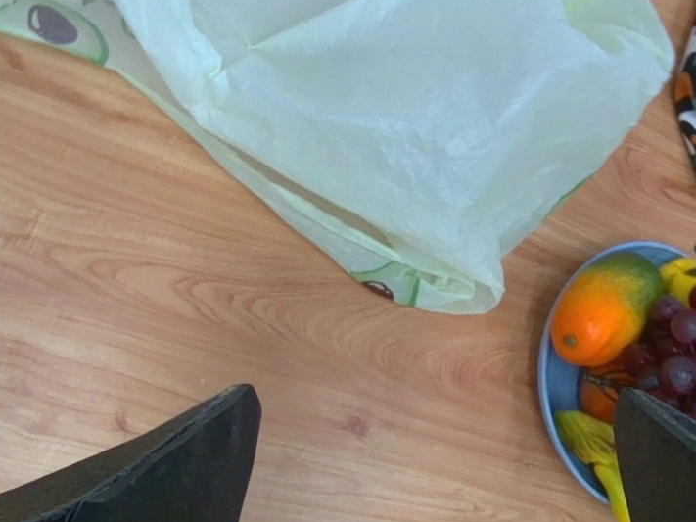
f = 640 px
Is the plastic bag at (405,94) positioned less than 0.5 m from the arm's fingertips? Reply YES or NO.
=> YES
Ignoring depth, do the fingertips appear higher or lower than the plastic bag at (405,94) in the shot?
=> lower
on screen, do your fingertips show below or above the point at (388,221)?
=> below
